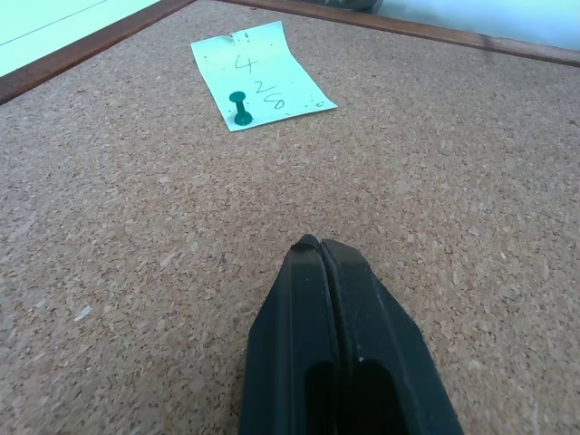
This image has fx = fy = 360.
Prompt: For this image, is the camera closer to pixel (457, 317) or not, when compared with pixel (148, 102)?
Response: Yes

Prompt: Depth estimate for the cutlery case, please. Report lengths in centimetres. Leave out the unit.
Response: Cutlery case not found

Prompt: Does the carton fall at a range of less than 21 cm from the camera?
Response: Carton not visible

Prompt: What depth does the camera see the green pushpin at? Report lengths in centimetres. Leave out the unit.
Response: 15.4

